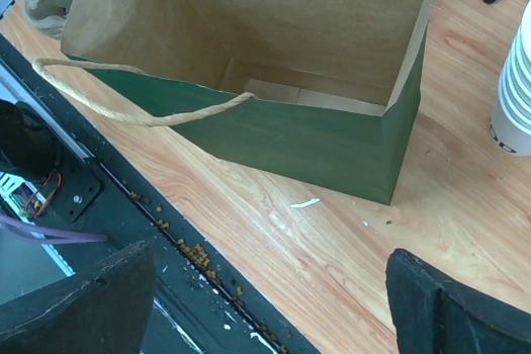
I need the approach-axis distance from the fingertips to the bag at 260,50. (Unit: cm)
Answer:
31.9
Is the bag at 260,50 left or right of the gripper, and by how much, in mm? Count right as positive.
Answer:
-22
